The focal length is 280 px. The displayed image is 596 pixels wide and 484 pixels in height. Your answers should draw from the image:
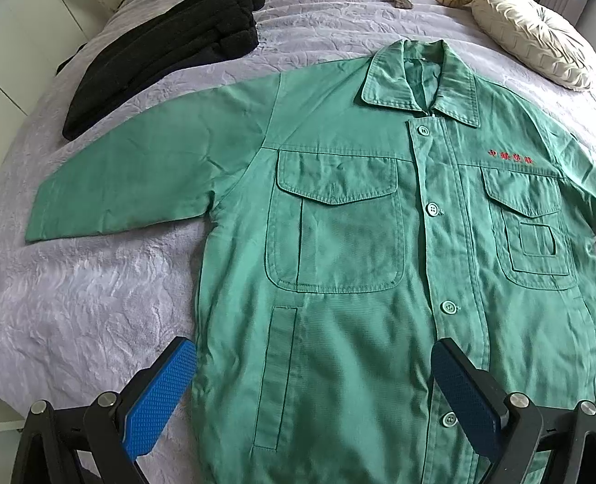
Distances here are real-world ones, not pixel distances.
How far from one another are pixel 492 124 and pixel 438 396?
40.0cm

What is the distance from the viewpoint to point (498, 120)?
34.3cm

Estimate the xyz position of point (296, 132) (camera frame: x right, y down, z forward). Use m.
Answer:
(-0.003, -0.151, 0.370)

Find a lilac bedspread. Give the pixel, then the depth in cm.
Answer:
[80,293], 33.5 cm

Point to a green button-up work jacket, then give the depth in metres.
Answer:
(355, 266), 0.302 metres

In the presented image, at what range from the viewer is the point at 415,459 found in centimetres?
19.2

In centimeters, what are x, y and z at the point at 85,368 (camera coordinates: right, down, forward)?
(-31.0, 17.6, 29.1)

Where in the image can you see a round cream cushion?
(539, 41)

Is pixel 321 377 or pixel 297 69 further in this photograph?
pixel 297 69

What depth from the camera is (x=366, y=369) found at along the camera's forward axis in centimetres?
24.7

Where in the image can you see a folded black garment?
(163,54)

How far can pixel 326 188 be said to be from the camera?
344mm

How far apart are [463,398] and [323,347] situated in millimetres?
198

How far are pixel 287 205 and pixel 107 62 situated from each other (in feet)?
1.732

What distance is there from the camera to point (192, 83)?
41.7cm

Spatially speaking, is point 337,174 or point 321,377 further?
point 337,174

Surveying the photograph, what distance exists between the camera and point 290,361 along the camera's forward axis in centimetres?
26.4

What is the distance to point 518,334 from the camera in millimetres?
223

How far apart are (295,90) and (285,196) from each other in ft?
0.596

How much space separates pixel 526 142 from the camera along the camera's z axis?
32.4 cm
